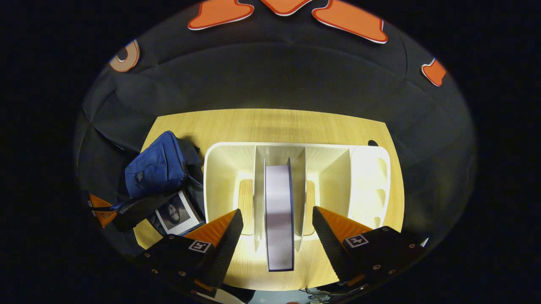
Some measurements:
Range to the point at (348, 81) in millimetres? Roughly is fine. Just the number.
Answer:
242
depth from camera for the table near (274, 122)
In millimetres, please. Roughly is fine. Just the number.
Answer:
435
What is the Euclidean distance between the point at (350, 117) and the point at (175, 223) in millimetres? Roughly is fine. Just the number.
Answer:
720
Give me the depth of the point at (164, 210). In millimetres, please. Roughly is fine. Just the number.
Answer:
267
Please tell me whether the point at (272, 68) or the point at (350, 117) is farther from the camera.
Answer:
point at (350, 117)
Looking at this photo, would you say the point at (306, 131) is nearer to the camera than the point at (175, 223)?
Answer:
No
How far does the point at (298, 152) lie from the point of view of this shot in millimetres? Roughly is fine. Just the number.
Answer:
231
